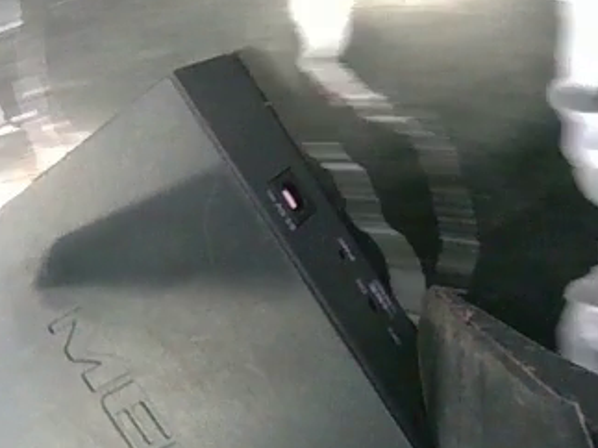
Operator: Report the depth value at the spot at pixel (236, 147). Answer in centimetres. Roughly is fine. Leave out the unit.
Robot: 14
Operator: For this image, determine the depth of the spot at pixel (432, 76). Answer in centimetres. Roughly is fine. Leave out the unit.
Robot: 14
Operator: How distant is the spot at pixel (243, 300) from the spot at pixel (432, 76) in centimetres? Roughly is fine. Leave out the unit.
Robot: 5
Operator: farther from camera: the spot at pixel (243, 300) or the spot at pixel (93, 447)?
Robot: spot at pixel (93, 447)
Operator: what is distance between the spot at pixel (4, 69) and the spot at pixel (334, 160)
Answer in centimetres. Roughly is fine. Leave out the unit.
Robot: 8
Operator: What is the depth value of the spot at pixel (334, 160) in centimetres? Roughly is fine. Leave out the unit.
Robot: 15
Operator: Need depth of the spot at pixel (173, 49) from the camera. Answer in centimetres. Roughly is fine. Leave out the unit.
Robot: 16
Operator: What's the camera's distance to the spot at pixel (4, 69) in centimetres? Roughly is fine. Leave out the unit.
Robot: 17
